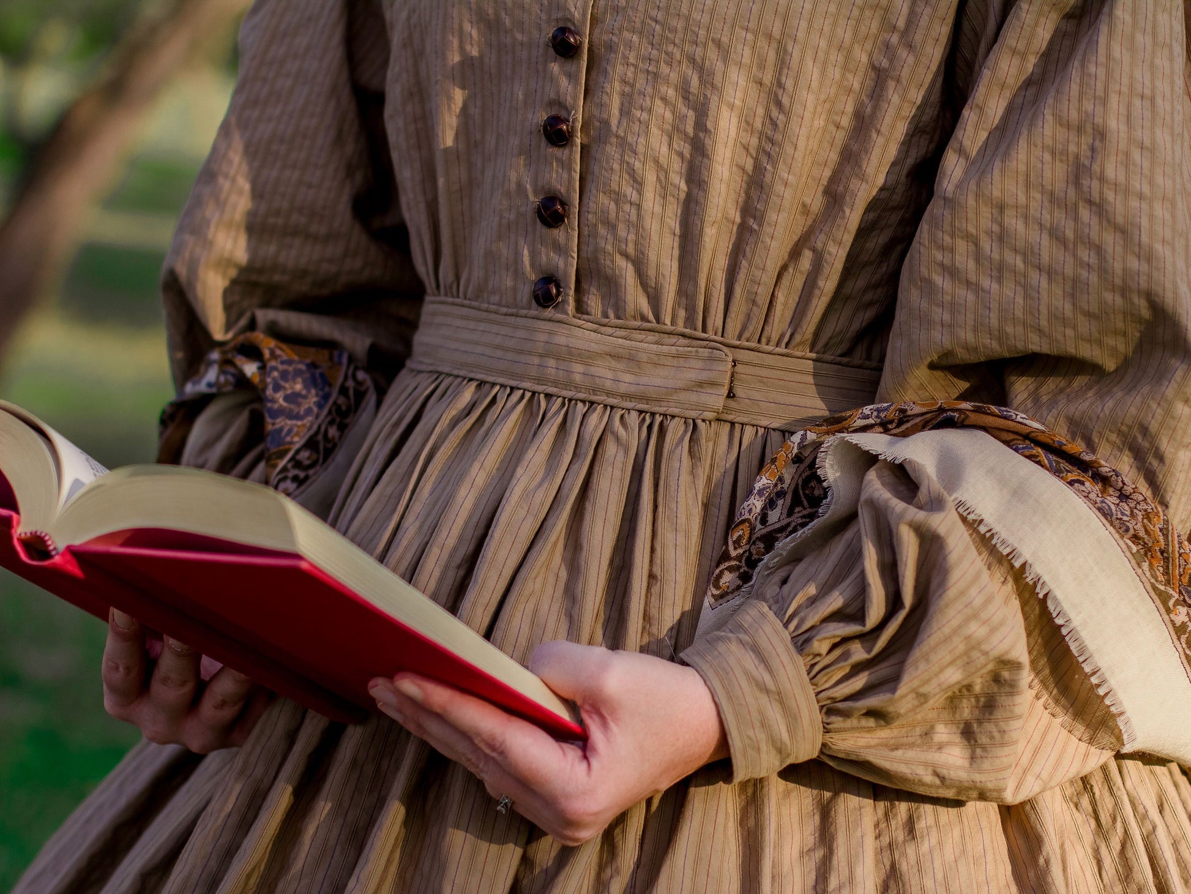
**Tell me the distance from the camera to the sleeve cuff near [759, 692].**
About 67.6 centimeters.

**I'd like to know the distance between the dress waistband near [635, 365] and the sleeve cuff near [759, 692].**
About 22.9 centimeters.

